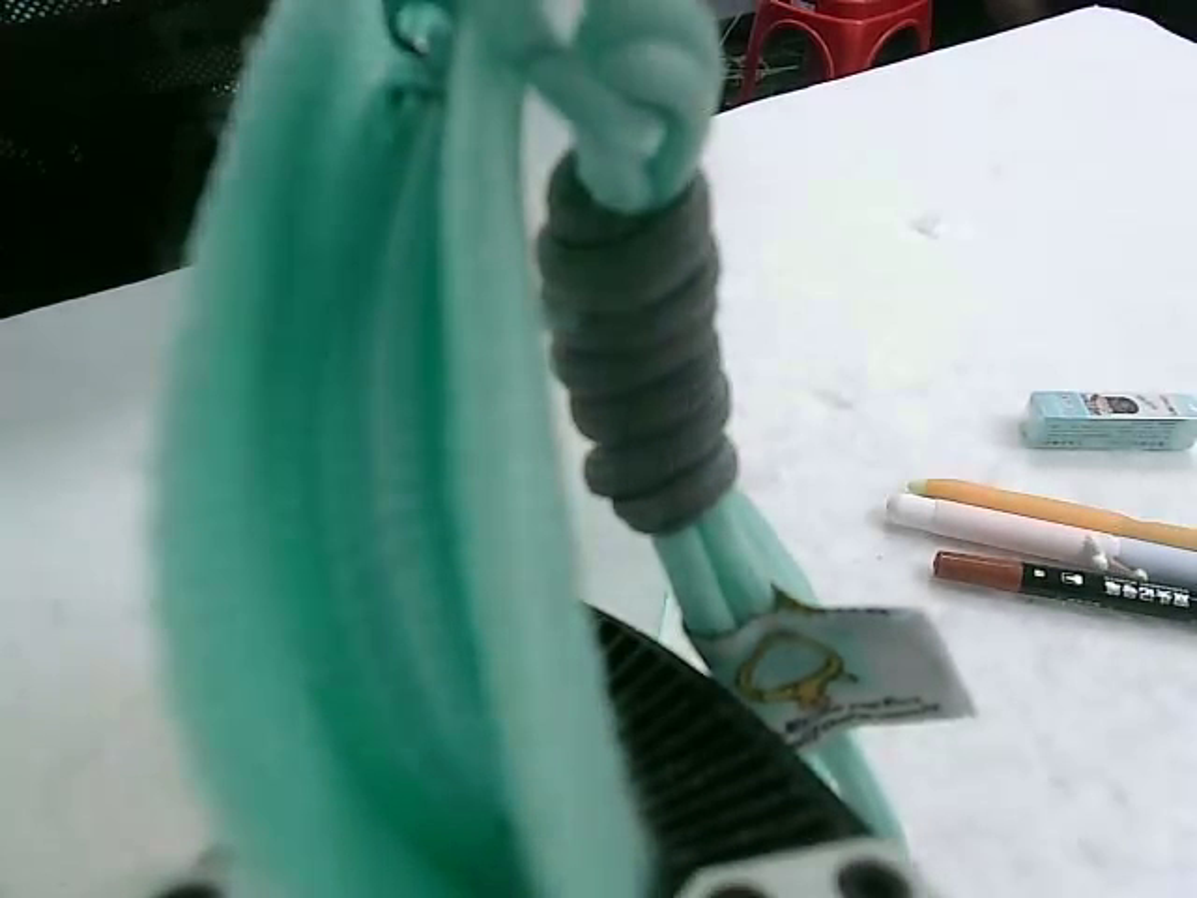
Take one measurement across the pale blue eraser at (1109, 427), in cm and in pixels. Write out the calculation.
Actual span ≈ 2.0 cm
Endpoints: (1109, 393), (1109, 449)
Apparent span = 449 − 393 = 56 px
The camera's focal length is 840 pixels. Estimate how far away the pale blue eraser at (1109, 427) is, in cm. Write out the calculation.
Distance = focal length × actual span ÷ apparent span = 840 × 2.0 ÷ 56 = 30.0 cm
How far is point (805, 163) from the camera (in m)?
0.48
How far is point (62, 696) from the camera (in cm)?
27.9
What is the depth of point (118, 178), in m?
0.49
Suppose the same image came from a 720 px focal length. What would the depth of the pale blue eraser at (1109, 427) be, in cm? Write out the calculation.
Distance = focal length × actual span ÷ apparent span = 720 × 2.0 ÷ 56 = 25.7 cm
